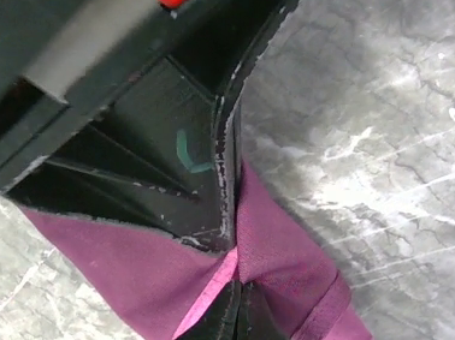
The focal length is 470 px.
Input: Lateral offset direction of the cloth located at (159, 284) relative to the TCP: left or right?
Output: left
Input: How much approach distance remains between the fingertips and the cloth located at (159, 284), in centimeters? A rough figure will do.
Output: about 2cm
